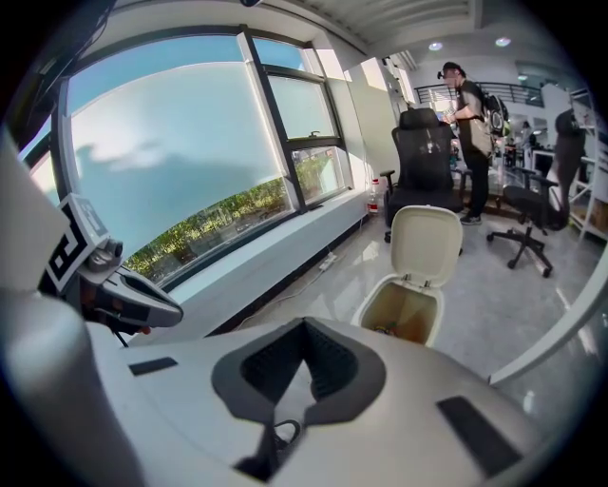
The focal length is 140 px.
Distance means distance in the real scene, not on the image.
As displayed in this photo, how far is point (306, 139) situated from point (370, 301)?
1491mm

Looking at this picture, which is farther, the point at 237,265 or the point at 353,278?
the point at 353,278

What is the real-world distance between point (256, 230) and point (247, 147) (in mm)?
692

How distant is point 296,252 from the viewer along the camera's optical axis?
107.8cm

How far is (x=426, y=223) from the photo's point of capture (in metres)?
0.291

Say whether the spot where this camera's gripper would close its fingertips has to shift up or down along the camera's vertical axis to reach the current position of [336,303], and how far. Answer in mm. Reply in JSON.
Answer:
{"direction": "down", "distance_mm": 302}

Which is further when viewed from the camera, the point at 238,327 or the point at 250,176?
the point at 250,176

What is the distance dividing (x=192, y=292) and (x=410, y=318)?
109.1 centimetres

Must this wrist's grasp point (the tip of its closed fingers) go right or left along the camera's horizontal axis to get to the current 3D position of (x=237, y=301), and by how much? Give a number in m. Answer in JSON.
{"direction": "left", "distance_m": 0.435}

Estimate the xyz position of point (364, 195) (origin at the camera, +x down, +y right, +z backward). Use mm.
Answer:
(-585, 681, -1530)

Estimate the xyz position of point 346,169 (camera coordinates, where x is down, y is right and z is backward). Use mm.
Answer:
(-982, 527, -1674)

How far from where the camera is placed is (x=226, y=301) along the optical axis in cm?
79.4

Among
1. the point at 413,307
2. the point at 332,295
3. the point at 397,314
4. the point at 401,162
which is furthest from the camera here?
the point at 401,162

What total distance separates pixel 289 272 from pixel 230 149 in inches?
41.73

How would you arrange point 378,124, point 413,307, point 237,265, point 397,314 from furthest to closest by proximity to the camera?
point 378,124, point 237,265, point 397,314, point 413,307

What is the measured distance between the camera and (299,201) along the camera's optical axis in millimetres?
1290

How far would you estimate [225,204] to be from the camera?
1011mm

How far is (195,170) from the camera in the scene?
2.604 feet

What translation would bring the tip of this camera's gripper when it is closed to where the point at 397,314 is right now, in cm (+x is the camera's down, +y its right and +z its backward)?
(21.2, 36.6, -36.3)

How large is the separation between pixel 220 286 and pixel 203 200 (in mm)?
634

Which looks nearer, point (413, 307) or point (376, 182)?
point (413, 307)

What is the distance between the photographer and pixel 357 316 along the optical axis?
0.348 meters

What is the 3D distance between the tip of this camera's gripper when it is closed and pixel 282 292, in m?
1.006

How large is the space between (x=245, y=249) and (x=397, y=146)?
1513 millimetres

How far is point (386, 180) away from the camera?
1341mm

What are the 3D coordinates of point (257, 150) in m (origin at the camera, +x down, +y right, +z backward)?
(-0.802, -0.398, -1.041)

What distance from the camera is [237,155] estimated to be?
0.954 metres
